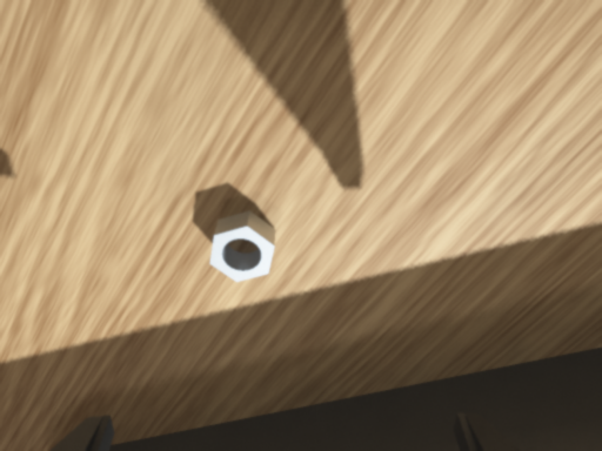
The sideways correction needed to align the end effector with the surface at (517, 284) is 2 inches right.
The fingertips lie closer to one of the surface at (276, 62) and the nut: the nut.
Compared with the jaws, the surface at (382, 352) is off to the right.
